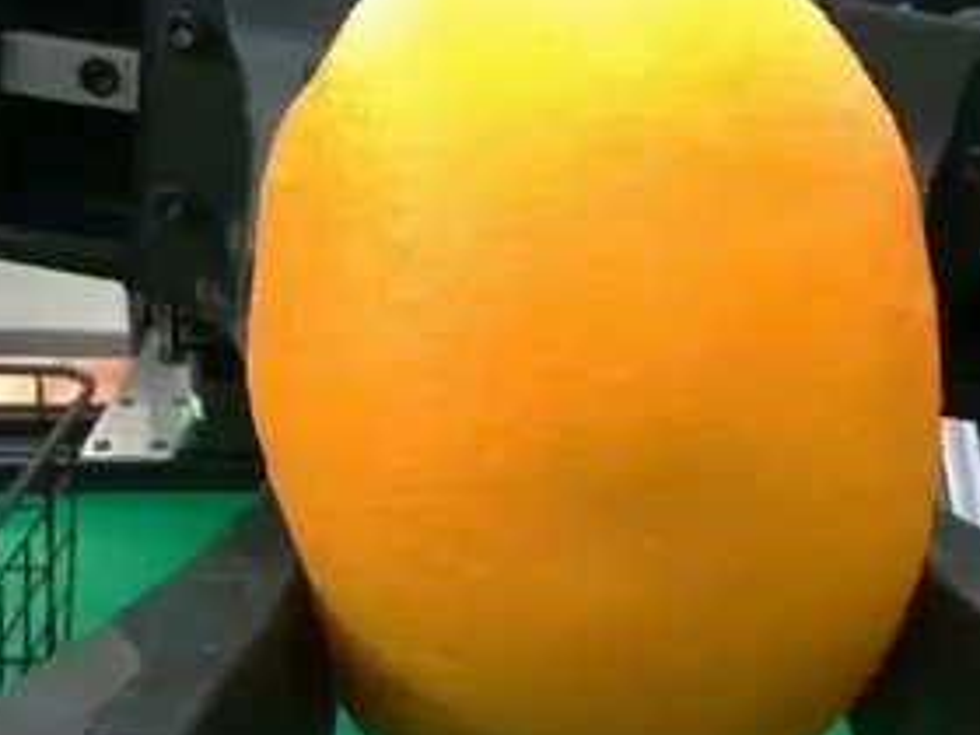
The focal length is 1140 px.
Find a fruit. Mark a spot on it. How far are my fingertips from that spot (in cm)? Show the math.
Where the fingertips would meet: pixel (591, 527), depth ≈ 11.0 cm
Fruit: pixel (579, 337), depth ≈ 7.2 cm
Forward = object depth − fingertip depth = 7.2 − 11.0 = -3.8 cm
Right of the fingertips ≈ -0.4 cm
Down from the fingertips ≈ -1.9 cm
Distance = √(forward² + right² + down²) = √((-3.8)² + (-0.4)² + (-1.9)²) = 4.3 cm
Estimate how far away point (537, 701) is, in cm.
7.8
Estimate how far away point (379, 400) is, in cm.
7.5
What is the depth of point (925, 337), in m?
0.08
